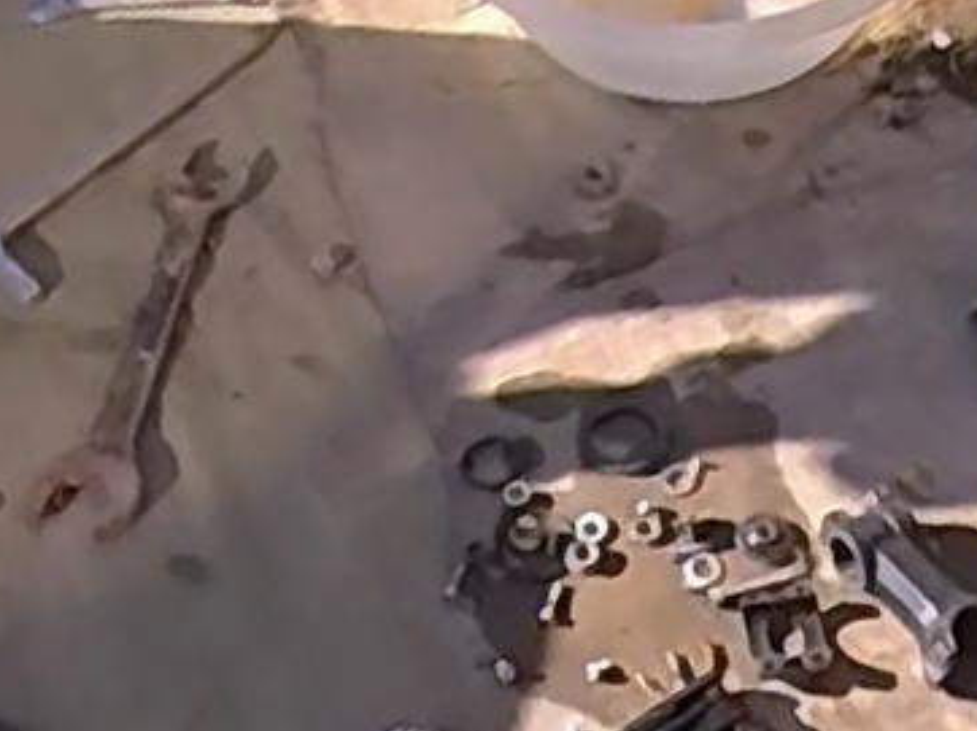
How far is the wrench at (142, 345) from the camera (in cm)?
96.4
